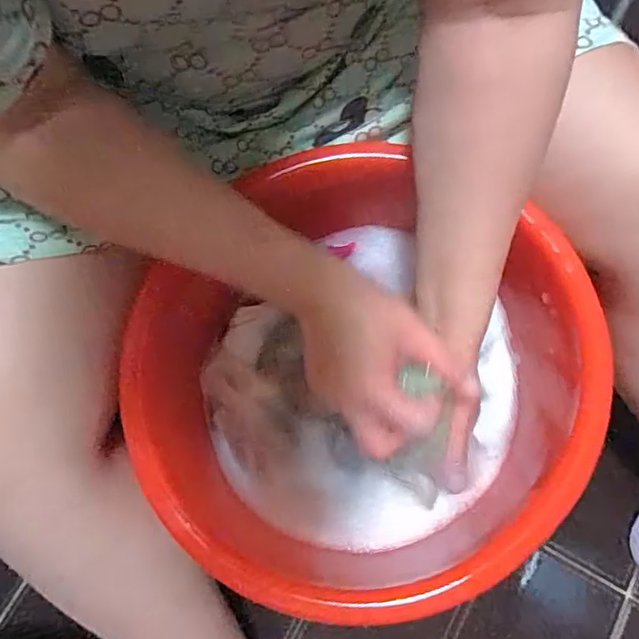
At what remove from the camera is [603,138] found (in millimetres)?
453

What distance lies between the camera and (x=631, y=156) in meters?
0.439

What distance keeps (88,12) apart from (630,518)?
70.4cm

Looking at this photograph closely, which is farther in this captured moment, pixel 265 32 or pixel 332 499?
pixel 332 499

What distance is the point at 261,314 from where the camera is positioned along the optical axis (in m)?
0.517

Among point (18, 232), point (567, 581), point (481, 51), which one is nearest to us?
point (481, 51)

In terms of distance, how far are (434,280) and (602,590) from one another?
468 mm

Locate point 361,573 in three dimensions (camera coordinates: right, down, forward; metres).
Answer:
(0.036, 0.214, 0.451)

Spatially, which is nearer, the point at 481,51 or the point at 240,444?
the point at 481,51

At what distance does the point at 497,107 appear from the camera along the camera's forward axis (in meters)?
0.326

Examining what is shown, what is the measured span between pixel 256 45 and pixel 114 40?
0.120 meters

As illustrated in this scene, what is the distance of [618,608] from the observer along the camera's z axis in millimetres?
594

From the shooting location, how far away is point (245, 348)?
20.35 inches

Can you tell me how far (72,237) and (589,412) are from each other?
382 mm

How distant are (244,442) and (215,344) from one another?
0.323ft

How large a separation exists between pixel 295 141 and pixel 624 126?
0.902ft

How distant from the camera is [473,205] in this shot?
0.358 m

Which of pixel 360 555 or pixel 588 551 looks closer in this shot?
pixel 360 555

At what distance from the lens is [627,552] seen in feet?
1.985

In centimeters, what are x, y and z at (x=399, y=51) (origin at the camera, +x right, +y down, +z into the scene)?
(6.6, -22.0, 43.5)

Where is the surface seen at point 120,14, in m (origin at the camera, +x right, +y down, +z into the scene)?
(-0.109, -0.167, 0.293)

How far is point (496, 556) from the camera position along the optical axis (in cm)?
35.4

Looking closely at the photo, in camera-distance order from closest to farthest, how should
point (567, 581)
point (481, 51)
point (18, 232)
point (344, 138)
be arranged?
point (481, 51)
point (18, 232)
point (344, 138)
point (567, 581)
